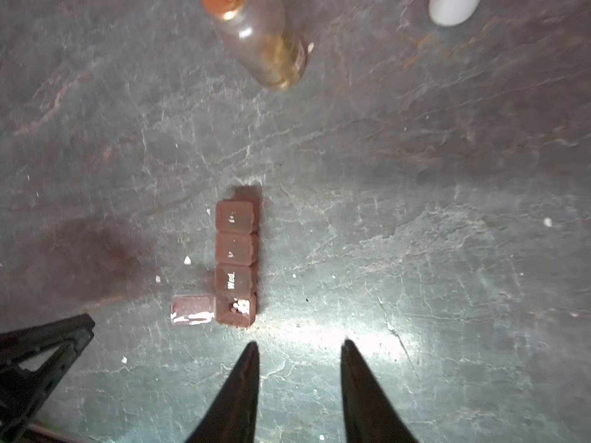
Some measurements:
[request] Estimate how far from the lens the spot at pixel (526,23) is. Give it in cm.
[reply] 17.9 centimeters.
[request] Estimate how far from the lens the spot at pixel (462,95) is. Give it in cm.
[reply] 19.4 centimeters.
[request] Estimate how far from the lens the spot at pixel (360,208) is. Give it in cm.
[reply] 22.3 centimeters.
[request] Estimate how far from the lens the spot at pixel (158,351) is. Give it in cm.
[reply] 30.3 centimeters.
